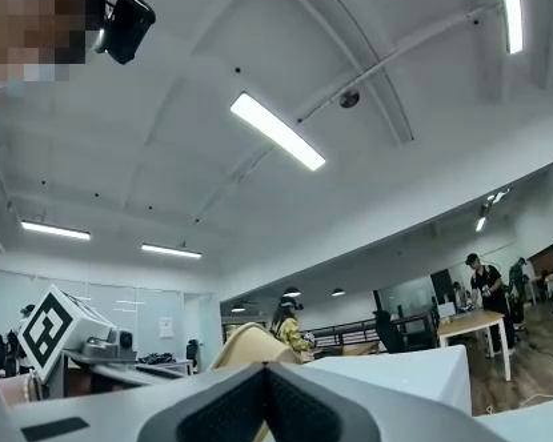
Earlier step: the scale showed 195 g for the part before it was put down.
From the camera, how far is the spot seen at x=245, y=345? In m, please.
Answer: Approx. 0.15 m
Am I right that the point at x=312, y=128 is closer to the camera than the point at x=107, y=381, or not? Return a boolean.
Answer: False
How far is the spot seen at x=245, y=345 away from the point at x=165, y=361? In m, please.
Answer: Approx. 3.94 m
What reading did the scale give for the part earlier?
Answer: 195 g
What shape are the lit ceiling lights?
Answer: They are long, thin rectangles.
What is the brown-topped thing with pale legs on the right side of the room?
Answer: It is a table.
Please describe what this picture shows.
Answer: A low, tilted view of a large indoor workspace with a white ceiling and bright lights, a white box with a black pattern on the left, and people standing near tables on the right, with dark gripper fingers at the bottom edge.
